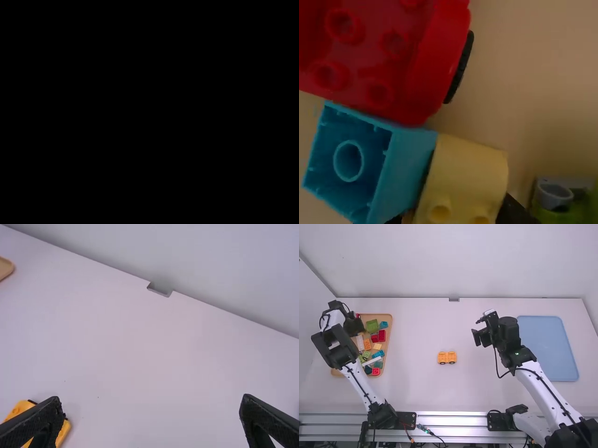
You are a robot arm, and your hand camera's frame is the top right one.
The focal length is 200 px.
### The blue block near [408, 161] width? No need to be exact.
0.04 m

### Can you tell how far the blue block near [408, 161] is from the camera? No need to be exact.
0.06 m

